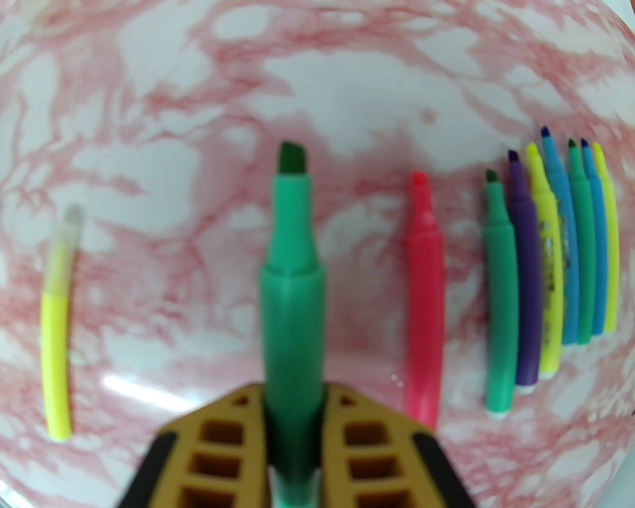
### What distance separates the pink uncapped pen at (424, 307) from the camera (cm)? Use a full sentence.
The pink uncapped pen at (424, 307) has a depth from the camera of 12.4 cm.

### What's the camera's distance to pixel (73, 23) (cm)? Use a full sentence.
The distance between the lens and pixel (73, 23) is 13.9 cm.

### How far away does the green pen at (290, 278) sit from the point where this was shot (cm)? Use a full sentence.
The green pen at (290, 278) is at a depth of 6.8 cm.

